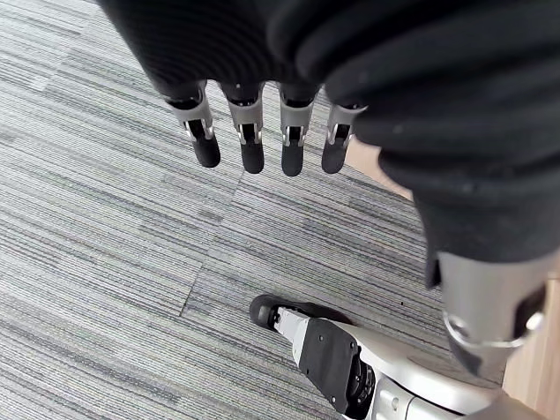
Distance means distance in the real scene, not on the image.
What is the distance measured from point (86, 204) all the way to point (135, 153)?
0.429ft

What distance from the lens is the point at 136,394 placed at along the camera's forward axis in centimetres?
44.0

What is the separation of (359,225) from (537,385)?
0.377 m

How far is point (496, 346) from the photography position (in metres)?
0.070

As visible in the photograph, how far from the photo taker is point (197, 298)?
482 millimetres

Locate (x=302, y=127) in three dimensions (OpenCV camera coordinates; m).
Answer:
(0.013, -0.047, 0.152)

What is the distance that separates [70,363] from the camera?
44.9 cm

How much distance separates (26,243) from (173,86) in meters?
0.607

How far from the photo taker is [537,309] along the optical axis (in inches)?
2.50

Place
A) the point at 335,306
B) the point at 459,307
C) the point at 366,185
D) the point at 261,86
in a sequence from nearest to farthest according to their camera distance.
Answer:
the point at 459,307 → the point at 261,86 → the point at 335,306 → the point at 366,185

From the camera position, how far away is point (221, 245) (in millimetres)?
507

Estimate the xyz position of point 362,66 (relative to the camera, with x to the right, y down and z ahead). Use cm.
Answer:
(1.4, -2.5, 4.6)

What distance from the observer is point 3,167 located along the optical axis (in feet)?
1.740

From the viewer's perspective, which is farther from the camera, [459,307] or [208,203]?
[208,203]

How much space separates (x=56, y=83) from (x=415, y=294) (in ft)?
2.777

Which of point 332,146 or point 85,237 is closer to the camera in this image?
point 332,146

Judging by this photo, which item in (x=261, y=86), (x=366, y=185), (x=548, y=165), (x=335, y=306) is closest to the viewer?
(x=548, y=165)

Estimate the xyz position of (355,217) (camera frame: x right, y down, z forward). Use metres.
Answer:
(0.151, 0.015, 0.526)

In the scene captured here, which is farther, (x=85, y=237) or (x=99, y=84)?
(x=99, y=84)

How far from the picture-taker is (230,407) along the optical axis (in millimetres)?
438

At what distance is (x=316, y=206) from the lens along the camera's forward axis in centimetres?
53.1

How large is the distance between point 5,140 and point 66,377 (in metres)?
0.468

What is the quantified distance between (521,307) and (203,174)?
53.6cm
